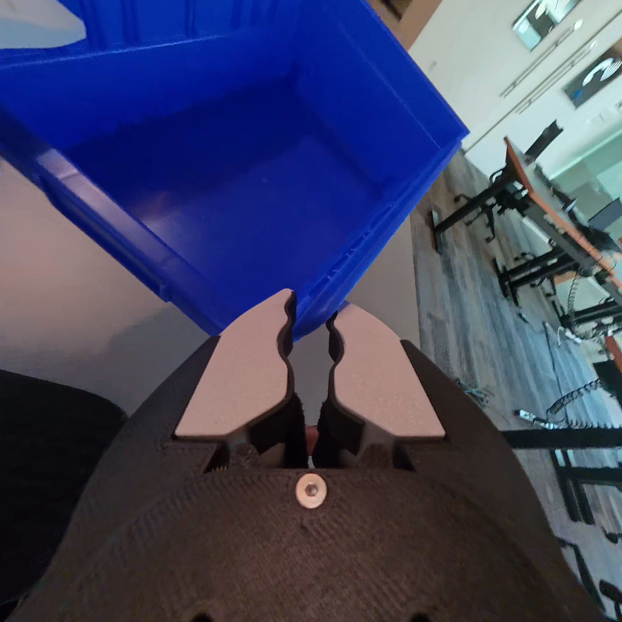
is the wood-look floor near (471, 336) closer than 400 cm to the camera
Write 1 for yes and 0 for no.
1
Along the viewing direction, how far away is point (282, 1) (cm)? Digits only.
22.8
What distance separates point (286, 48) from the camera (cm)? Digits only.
26.3
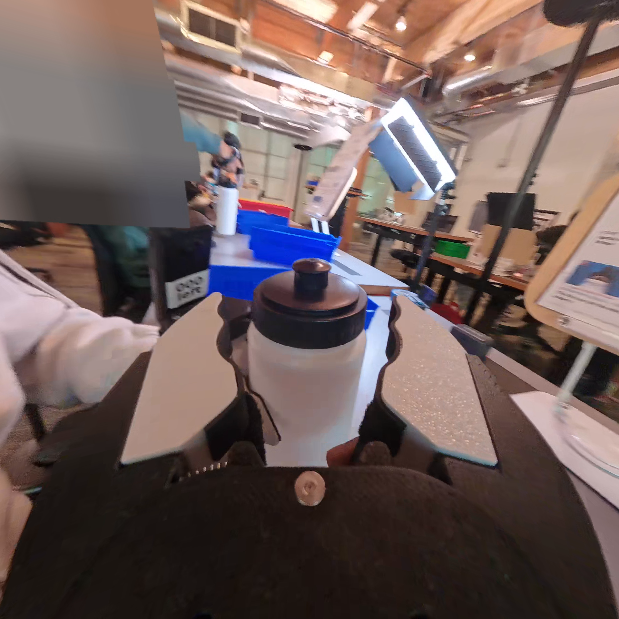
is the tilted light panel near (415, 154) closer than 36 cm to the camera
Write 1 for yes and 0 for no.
0
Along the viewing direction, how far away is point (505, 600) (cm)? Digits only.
3.8
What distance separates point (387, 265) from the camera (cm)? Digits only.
415.0
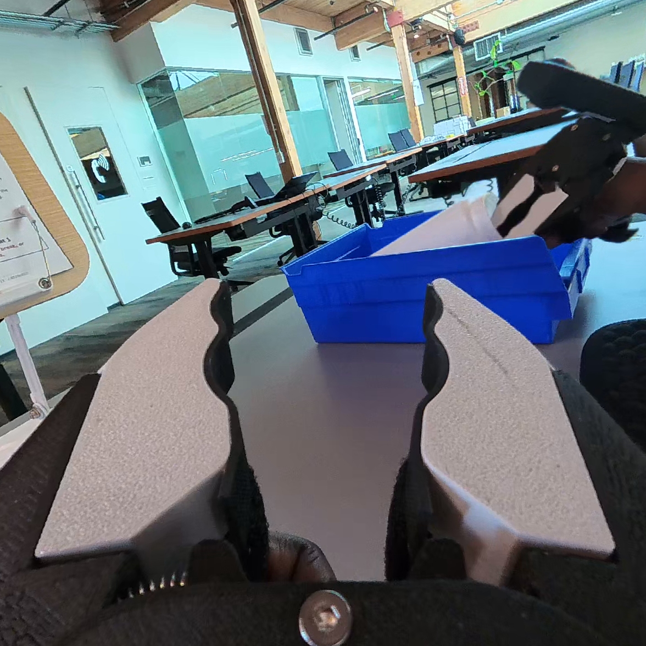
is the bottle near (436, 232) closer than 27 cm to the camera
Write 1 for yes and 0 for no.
0
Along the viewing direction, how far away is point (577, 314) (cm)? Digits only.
42.5
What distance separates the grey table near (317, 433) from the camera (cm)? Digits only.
35.9
